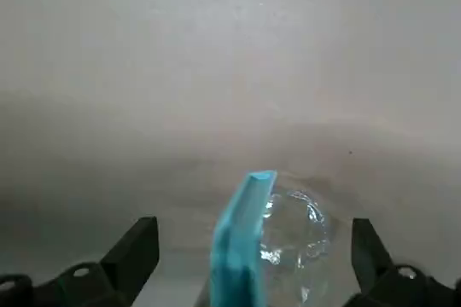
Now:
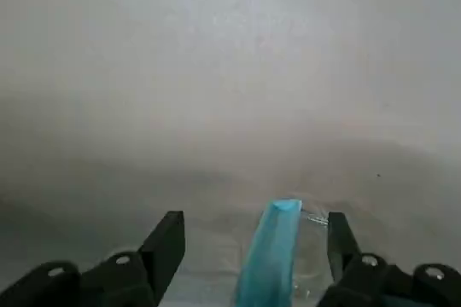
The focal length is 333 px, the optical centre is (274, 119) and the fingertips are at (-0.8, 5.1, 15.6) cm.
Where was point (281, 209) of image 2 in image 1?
[256, 179]
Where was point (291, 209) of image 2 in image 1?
[266, 179]
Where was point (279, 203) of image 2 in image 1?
[255, 173]
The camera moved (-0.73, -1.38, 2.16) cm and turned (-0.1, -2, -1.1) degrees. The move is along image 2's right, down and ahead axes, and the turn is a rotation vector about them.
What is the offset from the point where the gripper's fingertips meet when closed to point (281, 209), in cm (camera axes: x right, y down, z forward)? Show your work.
Match in image 1: (256, 179)
Lens distortion: small
Without the rotation = (256, 179) rotated by (0.1, 2, 1.1) degrees = (267, 178)
Disparity in y = 178 - 209 = -31 px
Pixels from centre = 178 - 119 = 59 px
Depth = (focal length * move down - pixels from centre * move ahead) / disparity = (333 * (-1.38) - 59 * 2.16) / (-31) = (-459.54 - 127.44) / (-31) = -586.98 / (-31) = 18.9 cm
Right of the camera = (x - centre x) * depth / focal length = (281 - 274) * 18.9 / 333 = 0.4 cm
Down from the camera = (y - centre y) * depth / focal length = (209 - 119) * 18.9 / 333 = 5.1 cm
From the fingertips = (right, down, depth) - fingertips = (0.4, 5.1, 18.9) - (-0.8, 5.1, 15.6) = (1.2, 0.0, 3.3) cm
Between the fingers? no
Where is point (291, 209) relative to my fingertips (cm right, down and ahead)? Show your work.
Match in image 1: (266, 179)
Lens distortion: small
Without the rotation = (266, 179) rotated by (0.1, 2, 1.1) degrees = (276, 178)
Disparity in y = 178 - 209 = -31 px
Pixels from centre = 178 - 119 = 59 px
Depth = (focal length * move down - pixels from centre * move ahead) / disparity = (333 * (-1.38) - 59 * 2.16) / (-31) = (-459.54 - 127.44) / (-31) = -586.98 / (-31) = 18.9 cm
Right of the camera = (x - centre x) * depth / focal length = (291 - 274) * 18.9 / 333 = 1.0 cm
Down from the camera = (y - centre y) * depth / focal length = (209 - 119) * 18.9 / 333 = 5.1 cm
From the fingertips = (right, down, depth) - fingertips = (1.0, 5.1, 18.9) - (-0.8, 5.1, 15.6) = (1.8, 0.0, 3.3) cm
Between the fingers? no
